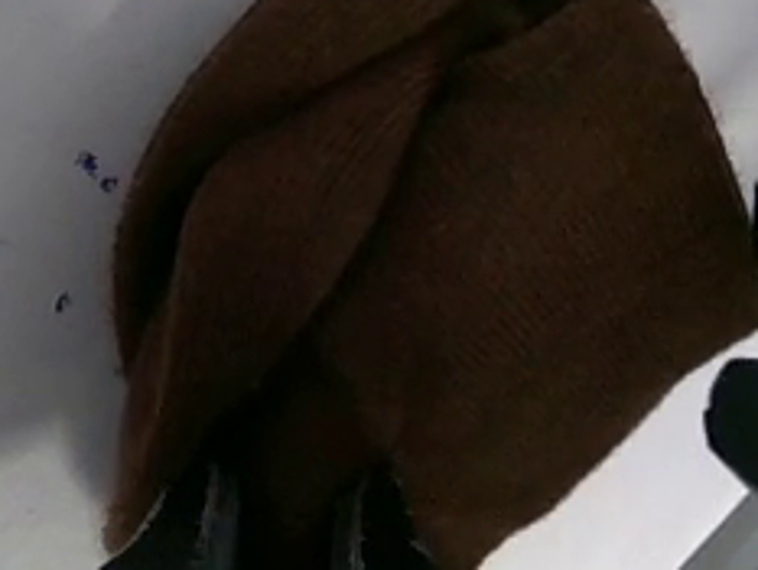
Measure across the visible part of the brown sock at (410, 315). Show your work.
True span: about 6.3 cm
Edge pixels: (190, 84), (572, 485)
Apparent span = sqrt((572 - 190)^2 + (485 - 84)^2) = 554 px
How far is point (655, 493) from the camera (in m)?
0.250
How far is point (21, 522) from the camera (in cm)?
15.6
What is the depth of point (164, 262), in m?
0.141
